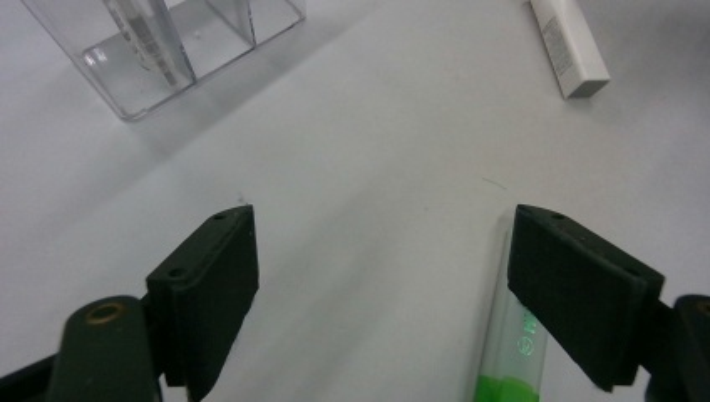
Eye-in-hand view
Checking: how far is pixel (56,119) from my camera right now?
18.7 cm

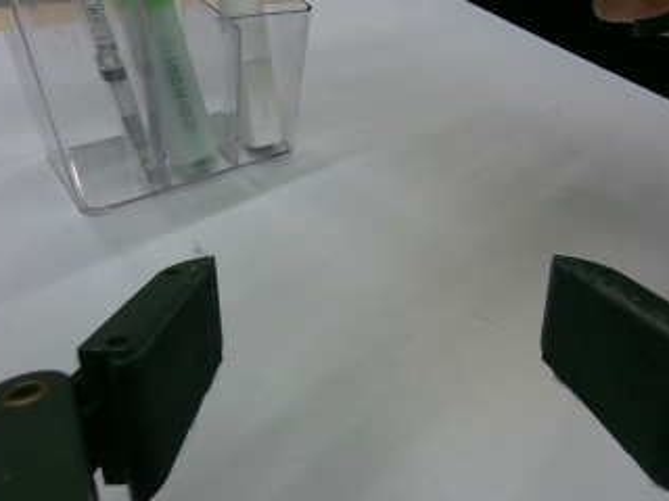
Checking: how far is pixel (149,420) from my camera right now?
6.8 cm

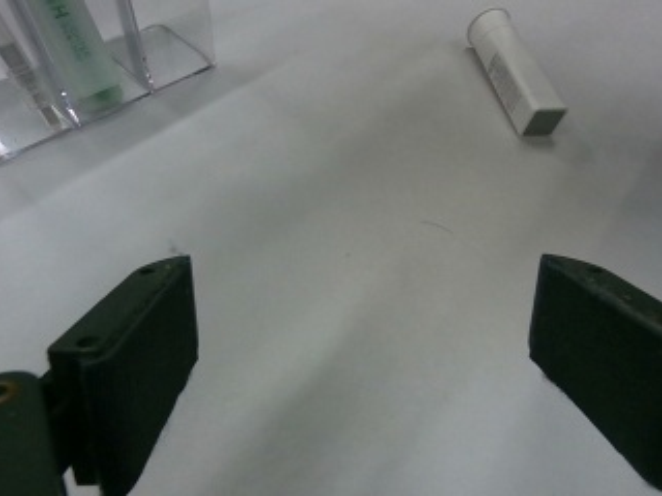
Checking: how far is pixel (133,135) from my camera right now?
21.8 cm

